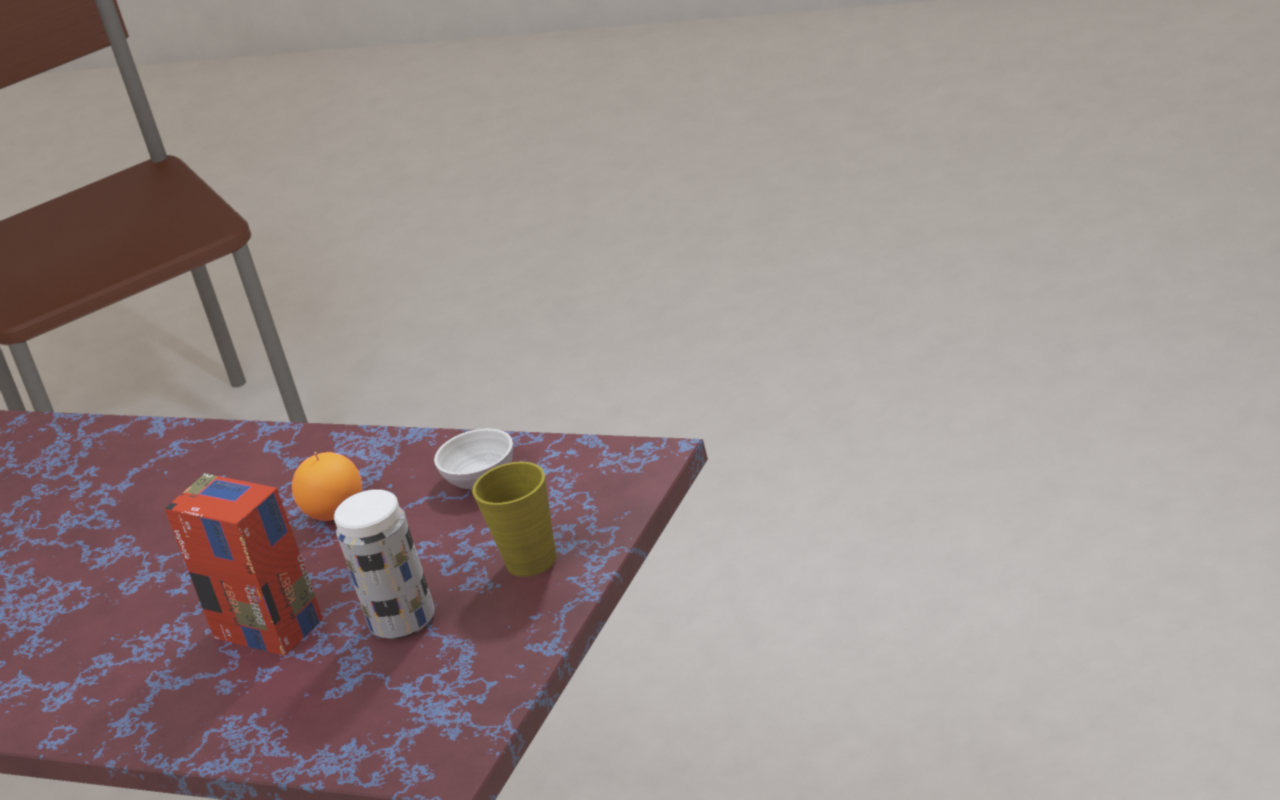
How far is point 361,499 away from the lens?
2523 mm

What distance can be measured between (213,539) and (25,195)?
3.21 m

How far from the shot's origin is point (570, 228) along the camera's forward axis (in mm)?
4845

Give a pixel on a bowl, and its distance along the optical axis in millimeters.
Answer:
[473,455], 2797 millimeters

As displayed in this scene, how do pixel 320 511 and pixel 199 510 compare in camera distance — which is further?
pixel 320 511

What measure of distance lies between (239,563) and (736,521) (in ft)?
4.84

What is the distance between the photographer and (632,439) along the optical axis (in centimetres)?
277.7

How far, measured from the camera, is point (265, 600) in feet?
8.32

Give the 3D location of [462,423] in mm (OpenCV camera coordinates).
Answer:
(-300, 40, 4321)

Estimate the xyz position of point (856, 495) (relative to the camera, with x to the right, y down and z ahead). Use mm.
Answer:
(328, 145, 3884)

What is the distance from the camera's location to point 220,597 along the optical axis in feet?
8.46

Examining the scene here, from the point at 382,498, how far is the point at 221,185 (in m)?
2.97

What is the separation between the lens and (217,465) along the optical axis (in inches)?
115.16

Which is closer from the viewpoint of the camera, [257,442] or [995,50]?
[257,442]

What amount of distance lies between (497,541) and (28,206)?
10.443 feet

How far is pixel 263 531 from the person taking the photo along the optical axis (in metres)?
2.52

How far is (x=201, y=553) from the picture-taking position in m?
2.55

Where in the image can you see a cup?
(518, 516)

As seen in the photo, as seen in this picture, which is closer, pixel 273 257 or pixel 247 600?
pixel 247 600
